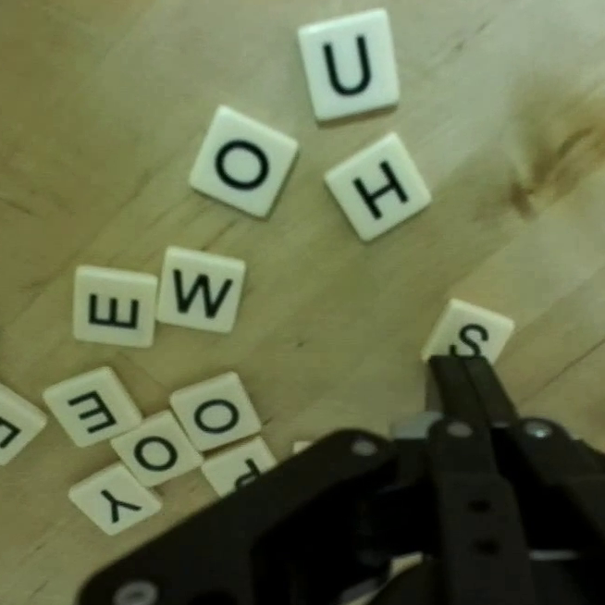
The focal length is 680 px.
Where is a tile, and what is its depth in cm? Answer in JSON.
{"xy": [375, 180], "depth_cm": 15.1}
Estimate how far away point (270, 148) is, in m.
0.145
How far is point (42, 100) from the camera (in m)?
0.141
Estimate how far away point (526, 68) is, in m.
0.147
